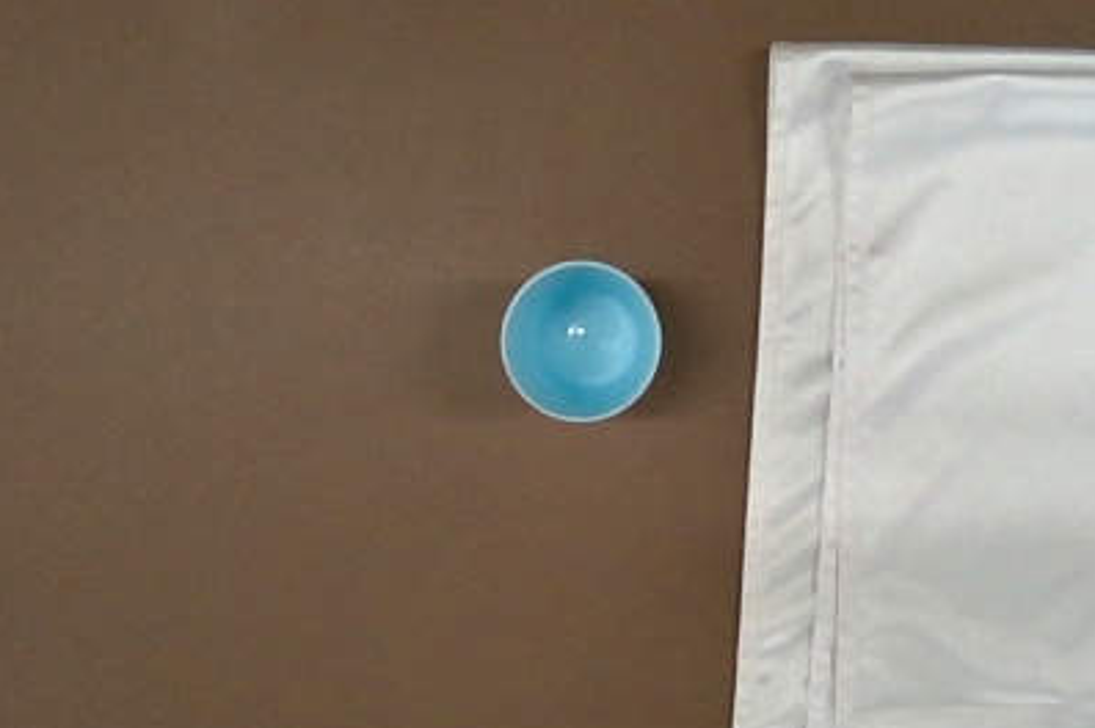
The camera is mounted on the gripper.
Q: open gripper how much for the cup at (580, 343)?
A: I'd put it at 8.3 cm.
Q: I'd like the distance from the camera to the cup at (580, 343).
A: I'd say 59.1 cm.
